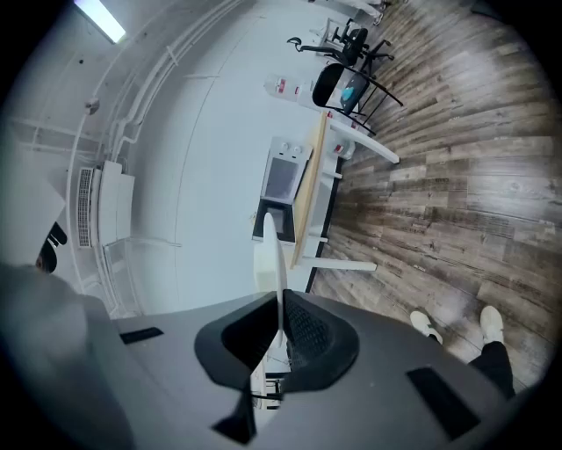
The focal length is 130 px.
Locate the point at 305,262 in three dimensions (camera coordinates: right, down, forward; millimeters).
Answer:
(140, 221, 778)

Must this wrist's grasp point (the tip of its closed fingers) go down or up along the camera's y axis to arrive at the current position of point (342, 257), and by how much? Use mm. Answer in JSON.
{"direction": "down", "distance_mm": 287}

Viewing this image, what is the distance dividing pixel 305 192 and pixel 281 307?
0.688 metres

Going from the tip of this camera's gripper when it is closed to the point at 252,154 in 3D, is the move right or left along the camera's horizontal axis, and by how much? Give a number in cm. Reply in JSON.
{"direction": "left", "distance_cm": 36.1}

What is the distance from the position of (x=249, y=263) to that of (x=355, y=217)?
1.397 meters

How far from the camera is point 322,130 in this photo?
0.640 metres

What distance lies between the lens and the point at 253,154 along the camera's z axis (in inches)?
60.10

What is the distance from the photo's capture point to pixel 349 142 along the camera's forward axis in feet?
4.401

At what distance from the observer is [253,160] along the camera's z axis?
5.045 ft

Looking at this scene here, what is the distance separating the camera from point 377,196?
982 mm

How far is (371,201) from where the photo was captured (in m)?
1.041

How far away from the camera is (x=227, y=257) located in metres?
1.676

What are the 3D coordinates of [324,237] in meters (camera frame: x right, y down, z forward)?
(0.564, 0.160, 1.705)

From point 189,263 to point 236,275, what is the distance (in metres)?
0.711

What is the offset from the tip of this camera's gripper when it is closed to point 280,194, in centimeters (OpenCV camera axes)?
(-0.2, -26.8, 79.8)

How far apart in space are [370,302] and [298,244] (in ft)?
2.590

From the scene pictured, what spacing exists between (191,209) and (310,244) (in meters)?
1.638

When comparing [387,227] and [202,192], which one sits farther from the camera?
[202,192]

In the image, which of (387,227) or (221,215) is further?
(221,215)

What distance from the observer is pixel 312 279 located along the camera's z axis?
1815mm

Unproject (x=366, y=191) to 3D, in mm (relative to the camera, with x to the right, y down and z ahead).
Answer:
(806, -329, 1119)

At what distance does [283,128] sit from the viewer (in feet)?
4.965

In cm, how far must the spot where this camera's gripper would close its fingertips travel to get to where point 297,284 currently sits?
189.8

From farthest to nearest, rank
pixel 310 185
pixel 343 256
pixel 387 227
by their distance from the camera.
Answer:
pixel 343 256
pixel 387 227
pixel 310 185

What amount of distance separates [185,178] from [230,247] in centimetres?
109.2

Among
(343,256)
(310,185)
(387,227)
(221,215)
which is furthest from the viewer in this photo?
(221,215)
